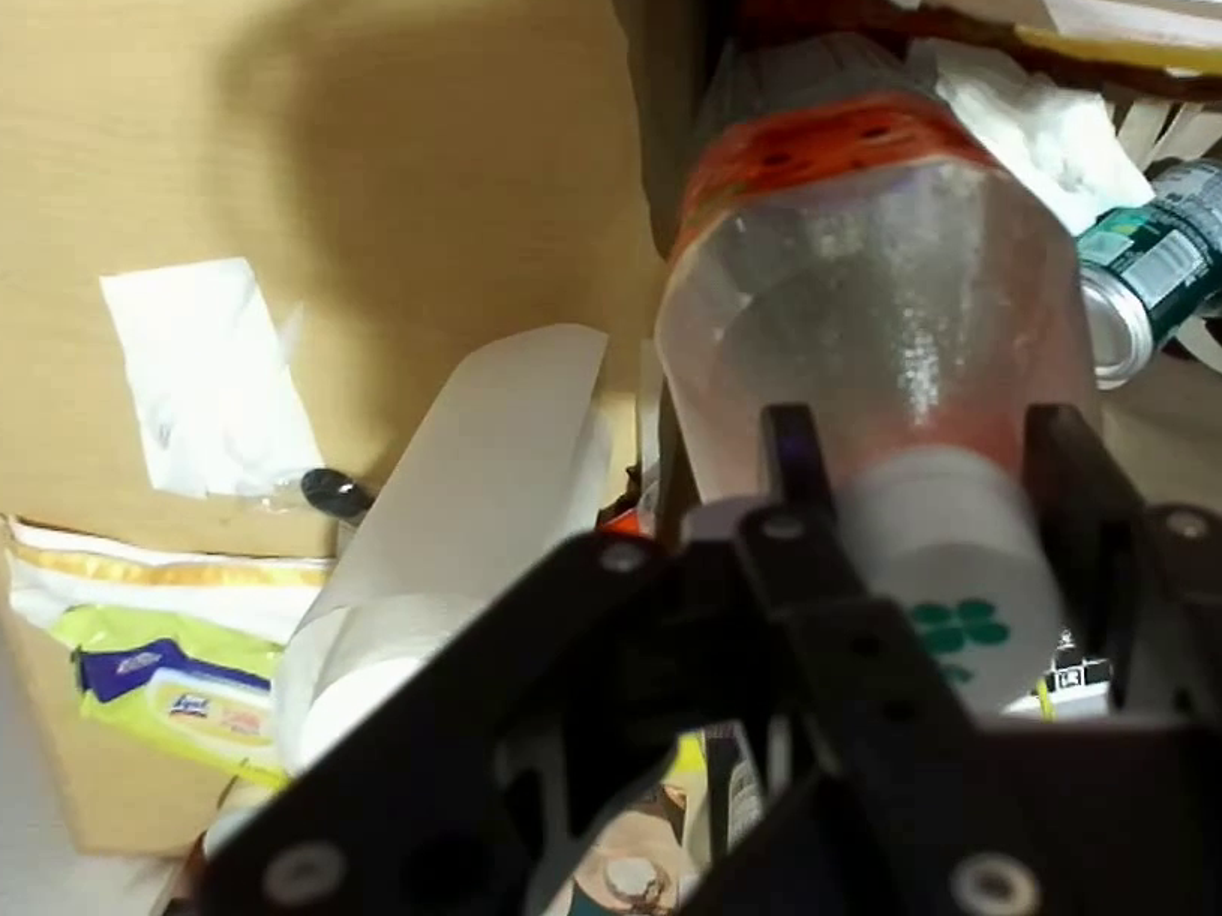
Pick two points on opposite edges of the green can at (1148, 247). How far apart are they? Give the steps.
Real size ≈ 5.2 cm
Edge pixels: (1114, 209), (1199, 305)
Size in the image = √((1199 - 1114)² + (305 - 209)²) = 128 px
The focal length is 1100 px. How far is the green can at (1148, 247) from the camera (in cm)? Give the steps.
Depth = focal length · real size / size in the image = 1100 · 5.2 / 128 = 44.7 cm
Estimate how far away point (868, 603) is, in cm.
10.4
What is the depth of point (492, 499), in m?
0.555
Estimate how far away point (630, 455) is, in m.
0.727
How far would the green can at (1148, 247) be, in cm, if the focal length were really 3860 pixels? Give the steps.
Depth = focal length · real size / size in the image = 3860 · 5.2 / 128 = 156.8 cm
